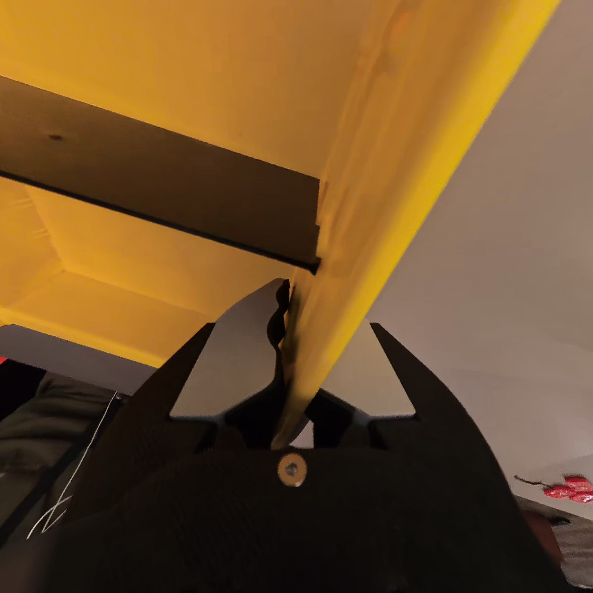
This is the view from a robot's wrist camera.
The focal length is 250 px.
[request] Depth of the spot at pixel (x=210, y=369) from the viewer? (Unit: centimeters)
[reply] 7.7 centimeters
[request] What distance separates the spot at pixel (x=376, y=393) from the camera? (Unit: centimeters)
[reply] 7.0 centimeters
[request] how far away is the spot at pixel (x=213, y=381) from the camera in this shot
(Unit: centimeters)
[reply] 7.3 centimeters
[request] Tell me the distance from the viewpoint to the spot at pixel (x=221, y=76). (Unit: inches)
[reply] 4.1 inches
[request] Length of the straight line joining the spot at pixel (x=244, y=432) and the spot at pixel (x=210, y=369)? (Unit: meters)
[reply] 0.021 meters
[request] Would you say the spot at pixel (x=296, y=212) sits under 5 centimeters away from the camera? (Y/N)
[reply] N
